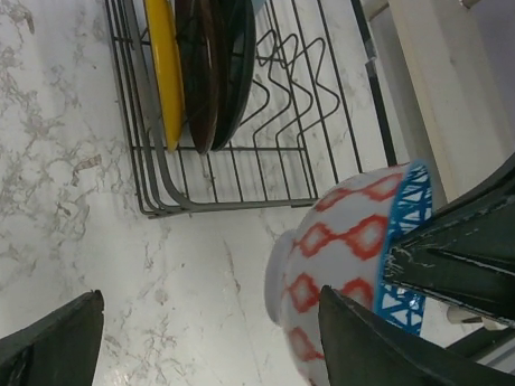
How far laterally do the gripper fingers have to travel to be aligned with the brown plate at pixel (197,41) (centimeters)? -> Left 1.1 cm.
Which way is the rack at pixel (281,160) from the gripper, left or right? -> Right.
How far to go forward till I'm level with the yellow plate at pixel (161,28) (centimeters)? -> 21.7 cm.
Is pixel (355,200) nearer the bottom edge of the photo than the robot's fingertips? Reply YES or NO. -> NO.
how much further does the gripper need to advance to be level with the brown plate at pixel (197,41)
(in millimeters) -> 245 mm.
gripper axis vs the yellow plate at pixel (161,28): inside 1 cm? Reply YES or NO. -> NO.
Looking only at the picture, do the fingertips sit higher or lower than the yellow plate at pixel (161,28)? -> Lower.
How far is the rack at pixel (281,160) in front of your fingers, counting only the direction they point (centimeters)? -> 31.4 cm.
